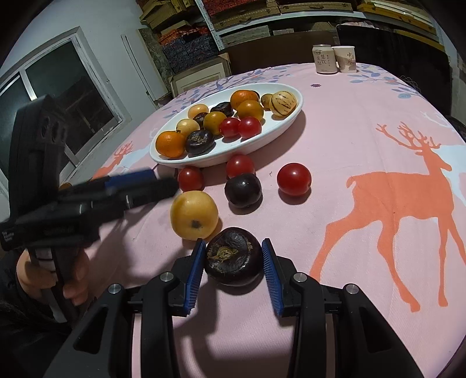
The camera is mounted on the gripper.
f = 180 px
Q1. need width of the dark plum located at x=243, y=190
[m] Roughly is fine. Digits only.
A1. 0.03

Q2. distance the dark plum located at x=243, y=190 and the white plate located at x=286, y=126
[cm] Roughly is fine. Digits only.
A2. 10

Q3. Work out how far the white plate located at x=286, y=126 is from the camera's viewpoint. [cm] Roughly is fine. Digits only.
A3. 19

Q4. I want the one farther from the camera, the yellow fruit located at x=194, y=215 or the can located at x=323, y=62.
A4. can

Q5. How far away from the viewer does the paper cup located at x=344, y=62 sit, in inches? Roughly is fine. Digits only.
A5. 13

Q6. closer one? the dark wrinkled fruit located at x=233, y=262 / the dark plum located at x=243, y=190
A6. dark wrinkled fruit

